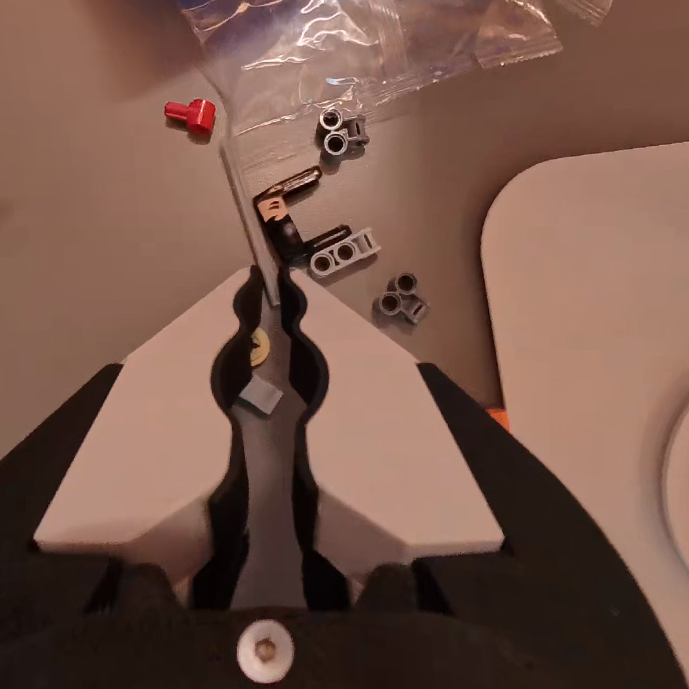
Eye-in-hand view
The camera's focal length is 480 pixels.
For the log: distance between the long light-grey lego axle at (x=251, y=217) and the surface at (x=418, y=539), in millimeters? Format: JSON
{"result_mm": 113}
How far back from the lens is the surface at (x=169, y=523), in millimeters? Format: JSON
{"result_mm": 64}
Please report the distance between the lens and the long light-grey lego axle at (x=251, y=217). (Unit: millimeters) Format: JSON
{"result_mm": 150}
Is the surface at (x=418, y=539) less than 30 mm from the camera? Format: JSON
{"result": false}
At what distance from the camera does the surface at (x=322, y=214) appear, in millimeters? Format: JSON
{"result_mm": 155}
